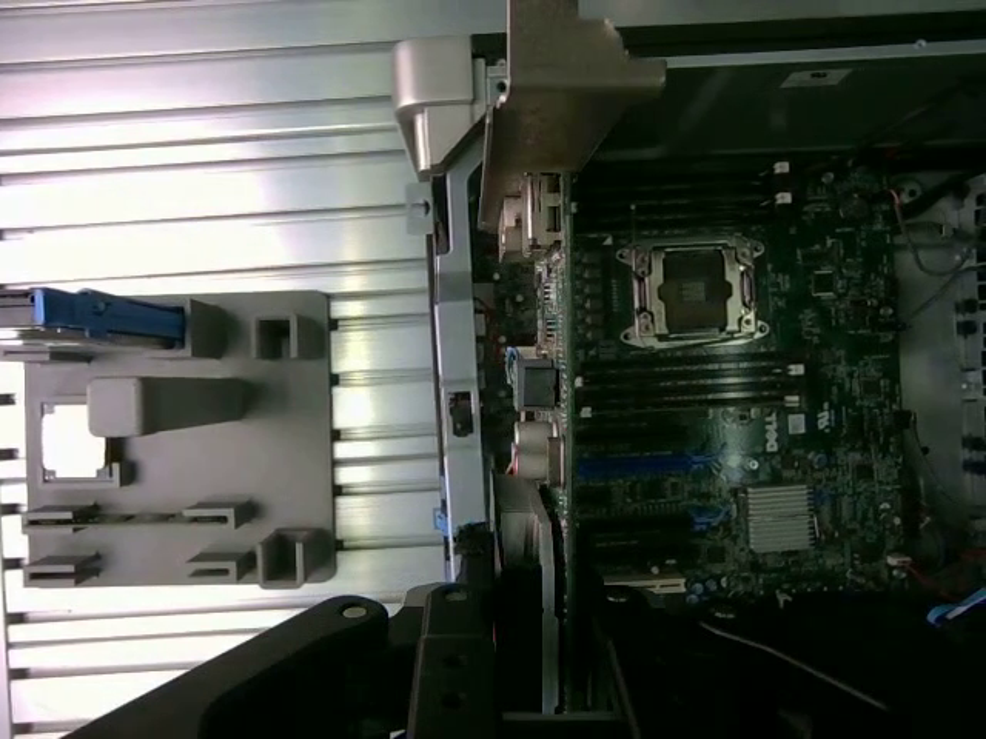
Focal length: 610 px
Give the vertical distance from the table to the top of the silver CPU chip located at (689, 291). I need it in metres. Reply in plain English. Its top is 0.018 m up.
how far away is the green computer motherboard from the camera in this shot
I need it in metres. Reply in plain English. 0.416 m or so.
